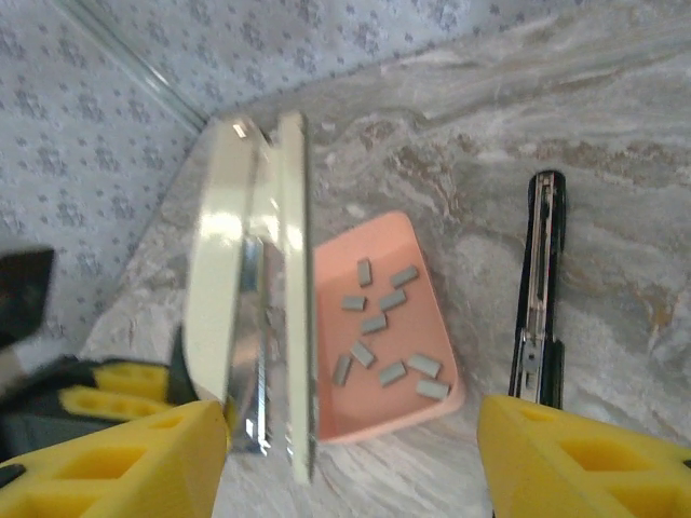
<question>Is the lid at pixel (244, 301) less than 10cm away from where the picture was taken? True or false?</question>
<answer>false</answer>
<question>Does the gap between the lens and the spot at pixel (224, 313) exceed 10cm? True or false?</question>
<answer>true</answer>
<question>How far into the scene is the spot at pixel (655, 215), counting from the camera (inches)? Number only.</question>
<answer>12.1</answer>
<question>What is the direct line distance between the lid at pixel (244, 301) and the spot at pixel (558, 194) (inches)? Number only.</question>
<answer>10.6</answer>
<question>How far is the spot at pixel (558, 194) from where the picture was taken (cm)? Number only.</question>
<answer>32.8</answer>
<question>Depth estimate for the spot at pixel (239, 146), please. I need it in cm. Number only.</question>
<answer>15.5</answer>
